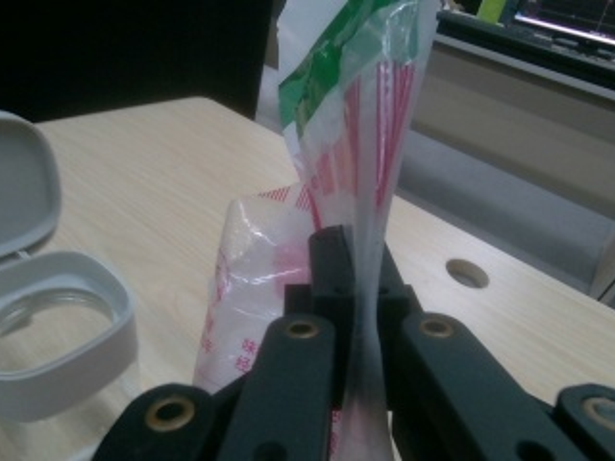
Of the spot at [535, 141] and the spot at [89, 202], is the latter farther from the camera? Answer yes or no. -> No.
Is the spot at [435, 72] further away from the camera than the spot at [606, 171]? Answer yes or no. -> Yes.
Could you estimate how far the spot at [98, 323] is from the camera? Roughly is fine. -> 323 mm.
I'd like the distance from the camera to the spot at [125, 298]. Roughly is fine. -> 219 mm.
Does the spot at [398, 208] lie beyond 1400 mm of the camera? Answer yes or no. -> No.
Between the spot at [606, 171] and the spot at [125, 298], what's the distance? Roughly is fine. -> 1600 mm.
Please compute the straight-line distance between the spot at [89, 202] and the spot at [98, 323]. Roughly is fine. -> 170 mm.
